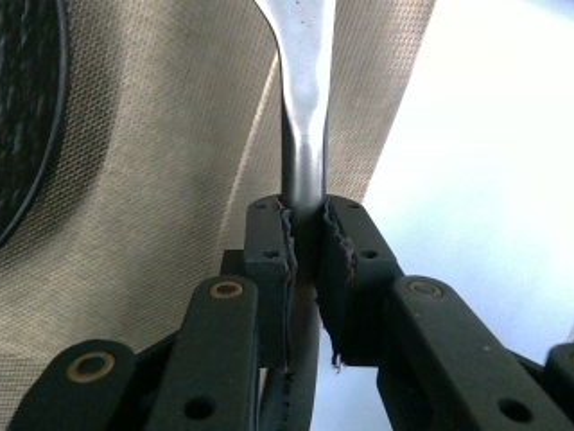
Quick one: depth of pixel x=63, y=239, in millimeters? A rough figure will do.
Answer:
About 157 mm.
How far does the camera sit from pixel x=158, y=76, in millimeters? A rough figure will do.
Answer:
About 149 mm.
Give the depth of pixel x=451, y=216 relative to the camera. (in millimeters) A rough figure will do.
Answer:
About 172 mm.
How far do you reckon pixel x=451, y=216 is from pixel x=63, y=239, in millimeters? A rough figure will do.
Answer:
About 165 mm.
